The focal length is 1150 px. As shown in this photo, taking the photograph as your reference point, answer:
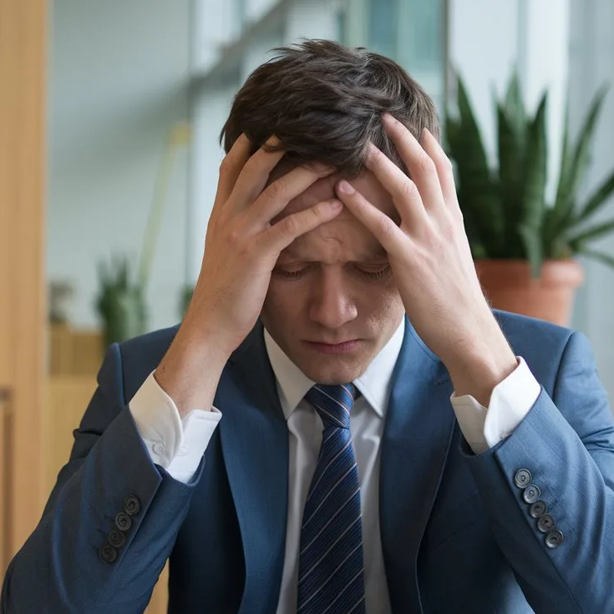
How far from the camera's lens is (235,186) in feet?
4.70

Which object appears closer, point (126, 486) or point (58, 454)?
point (126, 486)

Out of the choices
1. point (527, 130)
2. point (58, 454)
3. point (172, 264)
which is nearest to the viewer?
point (527, 130)

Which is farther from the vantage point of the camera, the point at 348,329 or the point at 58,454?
the point at 58,454

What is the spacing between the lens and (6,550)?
3599 mm

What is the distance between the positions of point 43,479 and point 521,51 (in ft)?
7.04

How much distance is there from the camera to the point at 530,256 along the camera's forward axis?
275 centimetres

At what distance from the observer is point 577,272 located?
9.34 feet

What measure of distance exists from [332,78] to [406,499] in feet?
1.77

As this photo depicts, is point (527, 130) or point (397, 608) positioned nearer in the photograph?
point (397, 608)

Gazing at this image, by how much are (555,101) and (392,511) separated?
2378 mm

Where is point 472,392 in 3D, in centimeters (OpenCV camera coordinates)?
(19, 10, 132)

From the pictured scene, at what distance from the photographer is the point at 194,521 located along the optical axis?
151cm

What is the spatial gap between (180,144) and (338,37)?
2.64m

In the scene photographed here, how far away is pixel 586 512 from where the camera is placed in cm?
130

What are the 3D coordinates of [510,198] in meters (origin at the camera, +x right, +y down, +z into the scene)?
(0.51, -0.27, 2.88)

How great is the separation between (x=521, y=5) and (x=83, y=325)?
4402 millimetres

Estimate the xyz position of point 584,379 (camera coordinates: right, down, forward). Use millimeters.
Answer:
(377, 99, 1557)

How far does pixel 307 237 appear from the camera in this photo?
4.55 ft

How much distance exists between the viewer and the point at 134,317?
5.91 meters

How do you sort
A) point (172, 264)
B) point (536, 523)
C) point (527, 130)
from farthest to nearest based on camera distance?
point (172, 264), point (527, 130), point (536, 523)

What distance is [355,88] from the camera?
1421 mm

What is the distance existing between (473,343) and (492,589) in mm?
334
